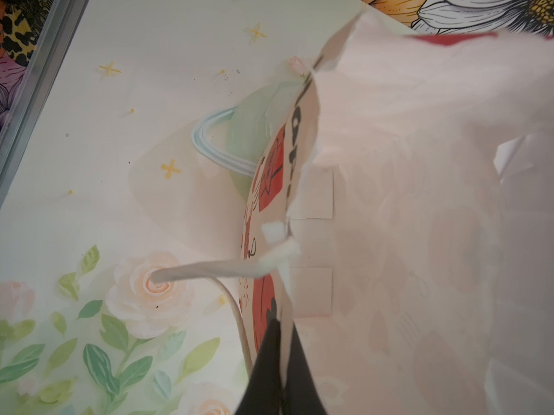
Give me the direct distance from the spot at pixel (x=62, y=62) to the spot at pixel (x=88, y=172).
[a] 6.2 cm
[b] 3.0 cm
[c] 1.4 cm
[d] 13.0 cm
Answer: [d] 13.0 cm
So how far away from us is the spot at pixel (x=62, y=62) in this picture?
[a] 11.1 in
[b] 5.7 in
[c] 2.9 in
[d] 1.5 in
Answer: [a] 11.1 in
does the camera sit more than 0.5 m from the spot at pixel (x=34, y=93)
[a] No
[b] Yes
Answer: [a] No
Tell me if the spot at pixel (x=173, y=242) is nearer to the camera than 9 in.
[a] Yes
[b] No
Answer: [b] No
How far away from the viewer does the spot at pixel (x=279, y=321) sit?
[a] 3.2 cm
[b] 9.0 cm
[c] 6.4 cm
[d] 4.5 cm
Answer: [b] 9.0 cm
